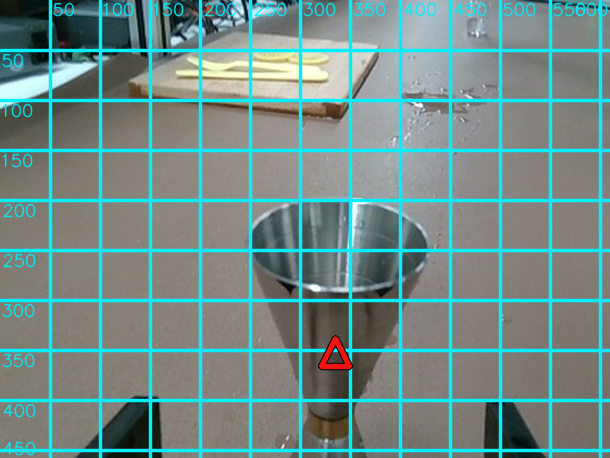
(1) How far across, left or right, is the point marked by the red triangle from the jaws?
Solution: 4 millimeters to the right
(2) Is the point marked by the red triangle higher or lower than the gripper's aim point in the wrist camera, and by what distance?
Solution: 27 millimeters up
